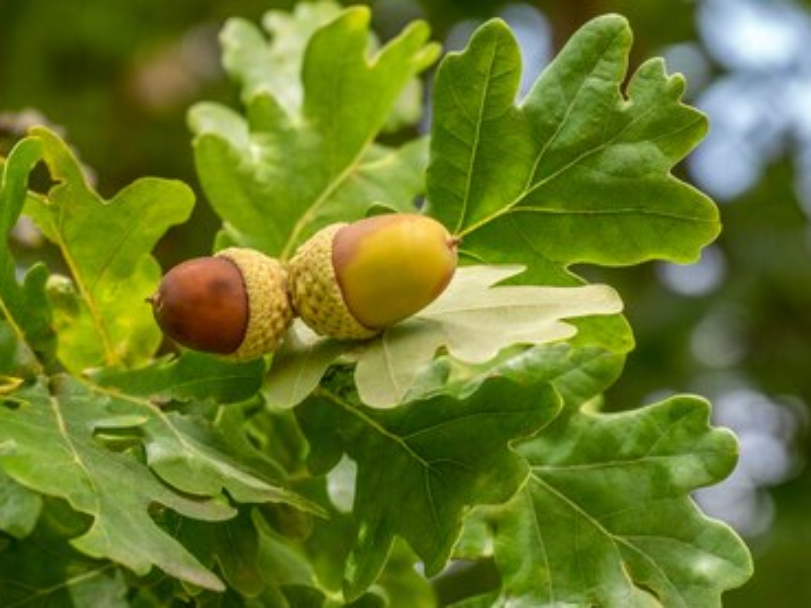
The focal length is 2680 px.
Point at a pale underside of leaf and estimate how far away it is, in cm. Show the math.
Position in the image: (442, 330)
Endpoints: (267, 383), (614, 290)
Size in pixels = √((614 - 267)² + (383 - 290)²) = 359 px
Physical size ≈ 5.2 cm
Depth = focal length · physical size / size in pixels = 2680 · 5.2 / 359 = 38.8 cm
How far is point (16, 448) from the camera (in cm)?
37.0
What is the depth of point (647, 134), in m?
0.407
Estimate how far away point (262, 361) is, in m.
0.402
